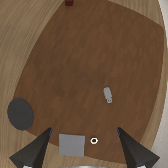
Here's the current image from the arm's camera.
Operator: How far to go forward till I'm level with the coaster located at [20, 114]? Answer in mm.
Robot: 87 millimeters
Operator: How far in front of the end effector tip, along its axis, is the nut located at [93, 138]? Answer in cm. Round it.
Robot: 6 centimeters
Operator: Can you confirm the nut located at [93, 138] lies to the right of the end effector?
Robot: yes
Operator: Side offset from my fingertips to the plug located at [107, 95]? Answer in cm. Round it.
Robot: right by 5 centimeters
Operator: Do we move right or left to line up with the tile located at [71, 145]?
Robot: left
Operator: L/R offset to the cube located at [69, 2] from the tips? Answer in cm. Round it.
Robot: left by 5 centimeters
